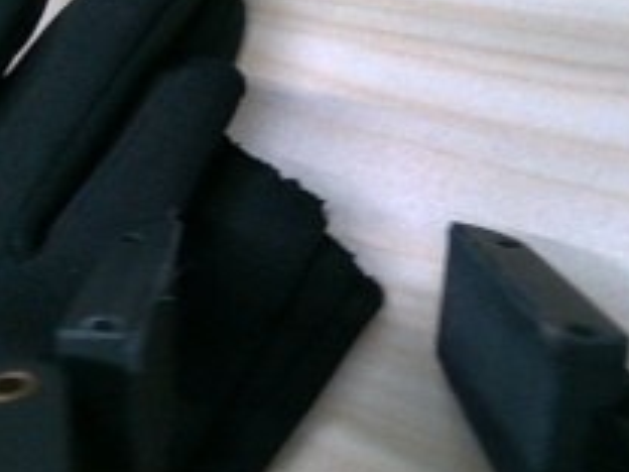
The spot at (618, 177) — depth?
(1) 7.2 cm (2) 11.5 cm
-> 2
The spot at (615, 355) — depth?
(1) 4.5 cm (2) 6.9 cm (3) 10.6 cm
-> 2
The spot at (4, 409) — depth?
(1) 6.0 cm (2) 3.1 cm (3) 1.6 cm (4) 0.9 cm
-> 1
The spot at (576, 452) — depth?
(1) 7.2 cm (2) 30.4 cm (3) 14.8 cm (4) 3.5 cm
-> 1
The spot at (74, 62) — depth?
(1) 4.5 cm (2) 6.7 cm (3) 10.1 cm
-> 3
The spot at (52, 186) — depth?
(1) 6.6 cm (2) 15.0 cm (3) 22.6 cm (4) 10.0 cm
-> 4
